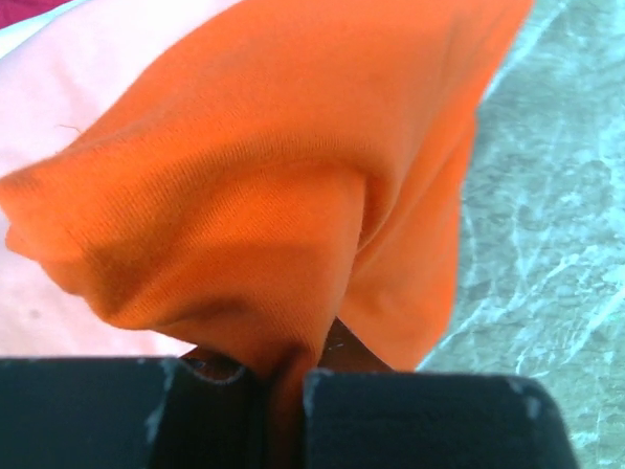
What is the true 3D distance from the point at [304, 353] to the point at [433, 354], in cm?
Close to 27.5 centimeters.
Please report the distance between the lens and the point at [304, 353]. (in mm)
I'd estimate 82 millimeters.
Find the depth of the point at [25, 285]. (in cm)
Roughly 22.9 centimeters from the viewpoint.
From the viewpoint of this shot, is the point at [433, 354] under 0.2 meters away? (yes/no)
no
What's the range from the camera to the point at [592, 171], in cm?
Around 29.5 centimeters.
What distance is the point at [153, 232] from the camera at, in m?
The depth is 0.076 meters.
